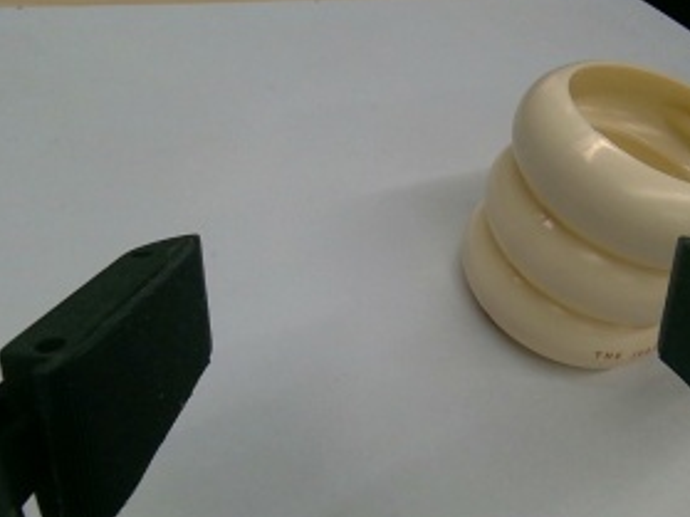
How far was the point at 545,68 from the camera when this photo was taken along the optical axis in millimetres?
415

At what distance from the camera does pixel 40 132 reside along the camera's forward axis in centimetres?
27.5

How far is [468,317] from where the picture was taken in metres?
0.237

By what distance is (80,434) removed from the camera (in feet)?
0.216

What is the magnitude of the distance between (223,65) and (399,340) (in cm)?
21.6

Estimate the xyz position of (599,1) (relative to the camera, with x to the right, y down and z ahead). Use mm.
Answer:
(267, -270, 534)

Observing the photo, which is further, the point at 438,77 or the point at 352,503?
the point at 438,77

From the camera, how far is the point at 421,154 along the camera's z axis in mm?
311

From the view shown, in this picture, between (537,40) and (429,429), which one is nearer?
(429,429)

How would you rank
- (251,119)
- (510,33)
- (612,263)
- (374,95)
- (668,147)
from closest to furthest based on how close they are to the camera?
(612,263)
(668,147)
(251,119)
(374,95)
(510,33)

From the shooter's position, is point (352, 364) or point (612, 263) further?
point (352, 364)

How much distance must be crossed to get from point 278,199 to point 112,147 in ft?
0.282

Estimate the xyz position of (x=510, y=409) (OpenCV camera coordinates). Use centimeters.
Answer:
(6.7, 6.1, 20.9)

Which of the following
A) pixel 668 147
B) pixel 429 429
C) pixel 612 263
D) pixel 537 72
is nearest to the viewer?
pixel 612 263

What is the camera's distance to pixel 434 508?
181 mm

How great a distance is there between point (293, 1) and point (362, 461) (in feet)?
1.163

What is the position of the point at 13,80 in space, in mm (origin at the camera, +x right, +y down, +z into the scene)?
(-174, -94, 298)

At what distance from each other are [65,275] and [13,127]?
3.95 inches

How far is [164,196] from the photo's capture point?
0.259 m

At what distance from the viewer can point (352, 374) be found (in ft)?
0.691

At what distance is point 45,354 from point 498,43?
0.439 metres

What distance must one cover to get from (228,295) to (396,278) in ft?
0.245

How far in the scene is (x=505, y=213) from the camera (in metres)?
0.206
